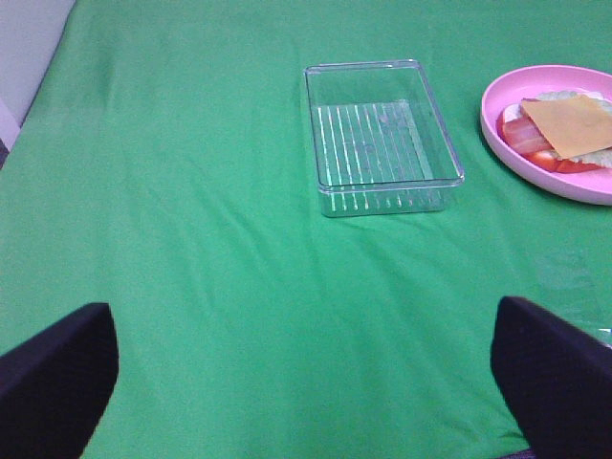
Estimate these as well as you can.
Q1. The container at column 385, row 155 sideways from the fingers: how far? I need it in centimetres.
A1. right by 9cm

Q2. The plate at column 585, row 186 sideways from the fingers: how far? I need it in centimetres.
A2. right by 27cm

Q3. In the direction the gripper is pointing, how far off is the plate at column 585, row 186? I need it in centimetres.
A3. 32cm

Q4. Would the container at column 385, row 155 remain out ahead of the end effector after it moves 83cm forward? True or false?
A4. false

